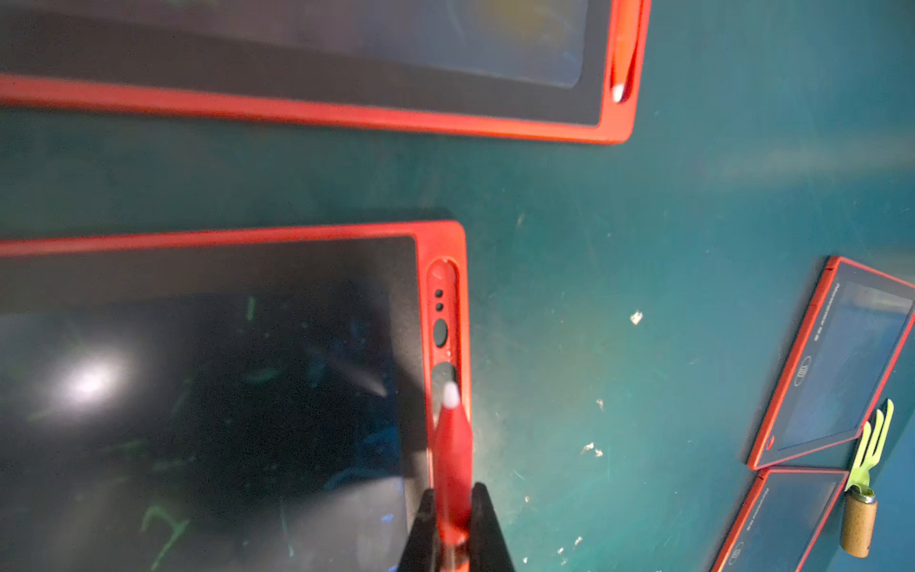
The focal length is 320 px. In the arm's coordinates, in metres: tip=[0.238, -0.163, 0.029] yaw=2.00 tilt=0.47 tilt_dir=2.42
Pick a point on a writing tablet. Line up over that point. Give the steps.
Writing tablet: at (199, 277)
Going straight down, the gripper lands at: (435, 464)
Gap right in the image ~ -0.053 m
Gap up in the image ~ 0.062 m
Image right, in the arm's axes = (cos(yaw), sin(yaw)) = (cos(2.00), sin(2.00)) = (-0.416, 0.909)
Image up, in the arm's axes = (-sin(yaw), cos(yaw)) = (-0.909, -0.416)
Move = gap right * image right + gap up * image up = -0.053 * (-0.416, 0.909) + 0.062 * (-0.909, -0.416) = (-0.034, -0.074) m
Goal = tip + move = (0.238, -0.163) + (-0.034, -0.074) = (0.204, -0.237) m
Distance to move = sqrt((-0.034)**2 + (-0.074)**2) = 0.081 m
Lined up already (within 0.02 m)? 0.081 >= 0.02, so no
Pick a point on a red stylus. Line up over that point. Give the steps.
Red stylus: at (453, 445)
Going straight down, the gripper lands at: (435, 464)
Gap right in the image ~ -0.003 m
Gap up in the image ~ 0.021 m
Image right, in the arm's axes = (cos(yaw), sin(yaw)) = (cos(2.00), sin(2.00)) = (-0.416, 0.909)
Image up, in the arm's axes = (-sin(yaw), cos(yaw)) = (-0.909, -0.416)
Move = gap right * image right + gap up * image up = -0.003 * (-0.416, 0.909) + 0.021 * (-0.909, -0.416) = (-0.018, -0.011) m
Goal = tip + move = (0.238, -0.163) + (-0.018, -0.011) = (0.220, -0.174) m
Distance to move = sqrt((-0.018)**2 + (-0.011)**2) = 0.021 m
Lined up already (within 0.02 m)? 0.021 >= 0.02, so no
